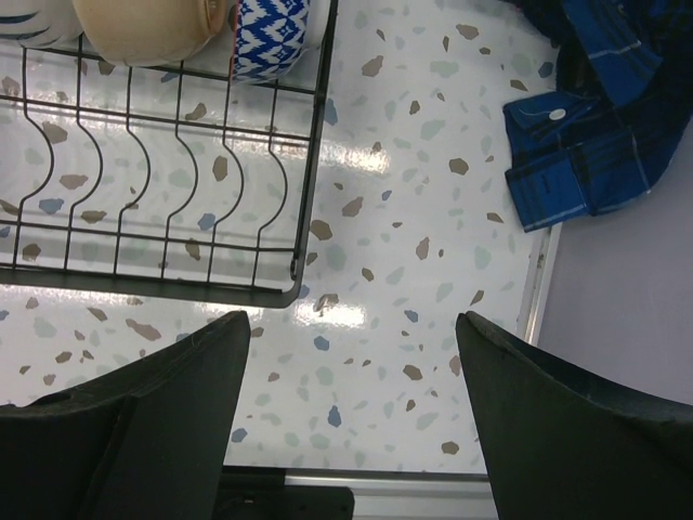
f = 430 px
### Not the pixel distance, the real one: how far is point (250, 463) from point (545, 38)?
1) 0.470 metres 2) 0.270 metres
1) 0.470 metres

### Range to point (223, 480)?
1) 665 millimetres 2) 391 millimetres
2) 391 millimetres

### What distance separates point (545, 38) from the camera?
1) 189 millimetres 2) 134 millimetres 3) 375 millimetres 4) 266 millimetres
3) 375 millimetres

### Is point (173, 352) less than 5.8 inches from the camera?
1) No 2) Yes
2) Yes

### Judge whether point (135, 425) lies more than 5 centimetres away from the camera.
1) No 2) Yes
2) Yes

